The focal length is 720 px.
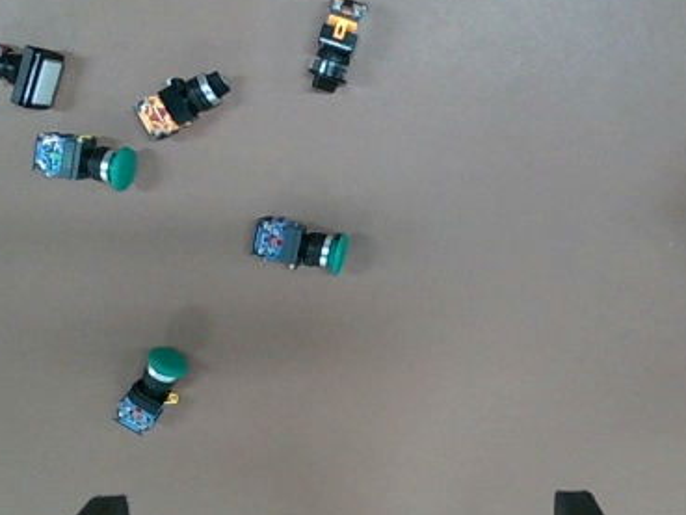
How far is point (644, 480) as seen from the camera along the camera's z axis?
0.672 meters

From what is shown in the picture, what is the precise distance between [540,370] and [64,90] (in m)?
0.493

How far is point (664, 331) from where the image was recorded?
2.098 feet

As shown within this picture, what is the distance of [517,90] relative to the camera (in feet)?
1.984

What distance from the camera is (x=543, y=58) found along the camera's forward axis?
59.7 cm

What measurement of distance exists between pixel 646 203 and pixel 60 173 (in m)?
0.507

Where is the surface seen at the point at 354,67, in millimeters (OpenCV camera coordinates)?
(10, -162, 612)

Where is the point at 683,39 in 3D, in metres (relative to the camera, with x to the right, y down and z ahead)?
(0.287, -0.184, 0.583)

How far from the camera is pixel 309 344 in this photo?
0.670 metres

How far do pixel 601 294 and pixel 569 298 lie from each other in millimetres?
29

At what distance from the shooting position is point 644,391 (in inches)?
25.72

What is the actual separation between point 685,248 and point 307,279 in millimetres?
339

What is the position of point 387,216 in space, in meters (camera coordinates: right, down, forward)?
(0.040, -0.036, 0.638)

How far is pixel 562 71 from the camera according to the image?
0.598m

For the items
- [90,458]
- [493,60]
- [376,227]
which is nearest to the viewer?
[493,60]

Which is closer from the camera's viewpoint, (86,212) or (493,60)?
(493,60)

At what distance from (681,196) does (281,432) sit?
42.5 cm

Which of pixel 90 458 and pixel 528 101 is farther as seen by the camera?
pixel 90 458

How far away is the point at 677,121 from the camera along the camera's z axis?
59.8 centimetres

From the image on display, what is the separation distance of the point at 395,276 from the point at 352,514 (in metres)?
0.242

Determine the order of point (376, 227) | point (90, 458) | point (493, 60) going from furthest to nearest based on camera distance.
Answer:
point (90, 458)
point (376, 227)
point (493, 60)

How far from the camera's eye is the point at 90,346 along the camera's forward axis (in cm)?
68.9

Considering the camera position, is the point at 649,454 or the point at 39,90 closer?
the point at 39,90
